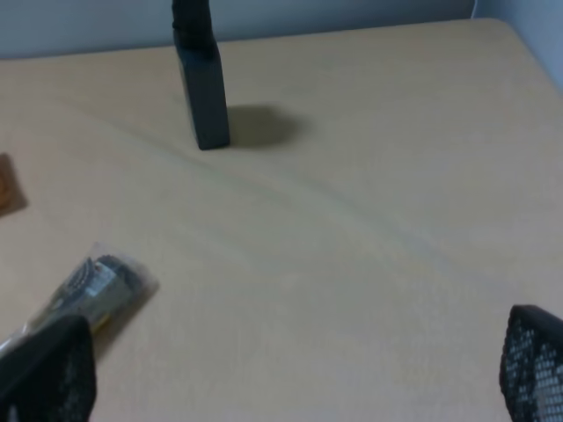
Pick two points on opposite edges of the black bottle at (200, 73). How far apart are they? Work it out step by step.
Real size: about 3.5 cm
Endpoints: (182, 77), (222, 69)
Apparent size = sqrt((222 - 182)^2 + (77 - 69)^2) = 41 px
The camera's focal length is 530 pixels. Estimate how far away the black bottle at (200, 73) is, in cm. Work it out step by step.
Distance from the camera = focal length * real size / apparent size = 530 * 3.5 / 41 = 45.2 cm
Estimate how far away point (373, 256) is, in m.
0.457
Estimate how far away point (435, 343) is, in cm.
40.6
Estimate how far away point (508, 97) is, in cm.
59.2
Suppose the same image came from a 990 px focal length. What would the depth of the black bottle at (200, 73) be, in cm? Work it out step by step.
Distance from the camera = focal length * real size / apparent size = 990 * 3.5 / 41 = 84.5 cm
